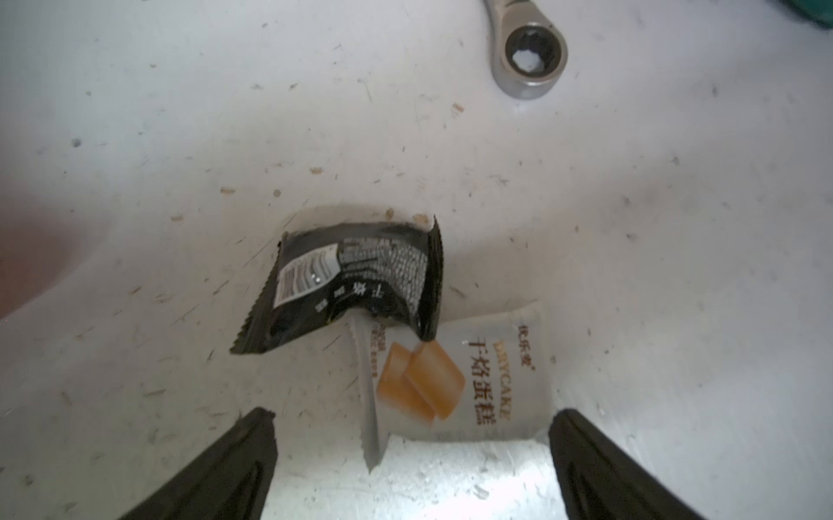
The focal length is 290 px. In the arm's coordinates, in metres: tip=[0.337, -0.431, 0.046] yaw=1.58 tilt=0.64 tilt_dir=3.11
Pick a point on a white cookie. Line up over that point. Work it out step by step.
White cookie: at (464, 381)
Where the gripper would land: (414, 409)
Offset right in the picture: about 0.019 m
Offset up in the picture: about 0.009 m
Picture right, in the arm's axes = (cos(yaw), sin(yaw)) = (cos(1.58), sin(1.58)) = (-0.009, 1.000)
Picture up, in the arm's axes = (-sin(yaw), cos(yaw)) = (-1.000, -0.009)
Move = offset right * picture right + offset up * picture up = 0.019 * (-0.009, 1.000) + 0.009 * (-1.000, -0.009) = (-0.009, 0.019) m
Goal = tip + move = (0.337, -0.431) + (-0.009, 0.019) = (0.328, -0.412) m
Distance to move = sqrt((-0.009)^2 + 0.019^2) = 0.021 m
Lined up already (within 0.02 m)? 0.021 >= 0.02, so no
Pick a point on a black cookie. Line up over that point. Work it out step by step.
Black cookie: at (346, 292)
Where the gripper would land: (414, 409)
Offset right in the picture: about -0.026 m
Offset up in the picture: about 0.040 m
Picture right, in the arm's axes = (cos(yaw), sin(yaw)) = (cos(1.58), sin(1.58)) = (-0.009, 1.000)
Picture up, in the arm's axes = (-sin(yaw), cos(yaw)) = (-1.000, -0.009)
Move = offset right * picture right + offset up * picture up = -0.026 * (-0.009, 1.000) + 0.040 * (-1.000, -0.009) = (-0.040, -0.026) m
Goal = tip + move = (0.337, -0.431) + (-0.040, -0.026) = (0.297, -0.457) m
Distance to move = sqrt((-0.040)^2 + (-0.026)^2) = 0.048 m
Lined up already (within 0.02 m)? 0.048 >= 0.02, so no
